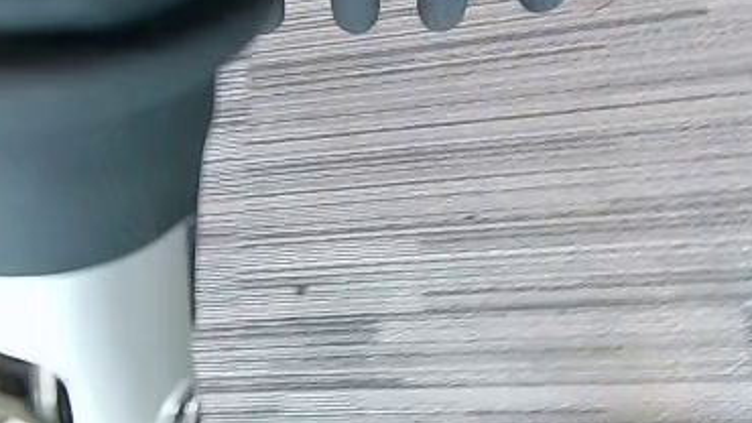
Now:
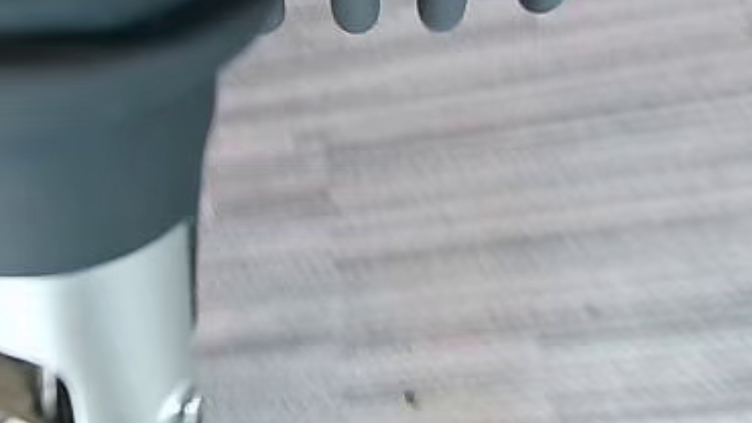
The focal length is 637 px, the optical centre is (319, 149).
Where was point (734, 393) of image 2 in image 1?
[594, 303]
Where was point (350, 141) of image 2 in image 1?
[275, 62]
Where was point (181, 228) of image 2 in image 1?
on the gripper
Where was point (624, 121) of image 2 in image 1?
[529, 48]
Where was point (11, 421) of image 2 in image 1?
on the gripper
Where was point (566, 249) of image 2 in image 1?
[457, 166]
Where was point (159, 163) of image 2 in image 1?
on the gripper
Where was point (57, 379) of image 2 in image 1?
on the gripper
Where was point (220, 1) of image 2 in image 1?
on the gripper
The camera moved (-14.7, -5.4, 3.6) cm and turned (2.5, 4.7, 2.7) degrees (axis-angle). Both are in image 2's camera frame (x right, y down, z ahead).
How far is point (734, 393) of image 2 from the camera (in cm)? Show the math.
Match in image 1: (594, 303)
Lens distortion: small
Corrected for the turn = (594, 303) rotated by (-2.5, -4.7, -2.7) degrees = (544, 316)
Shift in x = 544 - 734 = -190 px
Pixels from centre = 544 - 319 = 225 px
Depth = (focal length · move right - pixels from centre · move ahead) / shift = (637 · (-14.7) - 225 · 3.6) / (-190) = (-9363.9 - 810) / (-190) = -10173.9 / (-190) = 53.5 cm
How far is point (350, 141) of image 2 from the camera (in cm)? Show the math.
Match in image 1: (275, 62)
Lens distortion: small
Corrected for the turn = (275, 62) rotated by (-2.5, -4.7, -2.7) degrees = (219, 93)
Shift in x = 219 - 350 = -131 px
Pixels from centre = 219 - 319 = -100 px
Depth = (focal length · move right - pixels from centre · move ahead) / shift = (637 · (-14.7) - (-100) · 3.6) / (-131) = (-9363.9 - (-360)) / (-131) = -9003.9 / (-131) = 68.7 cm
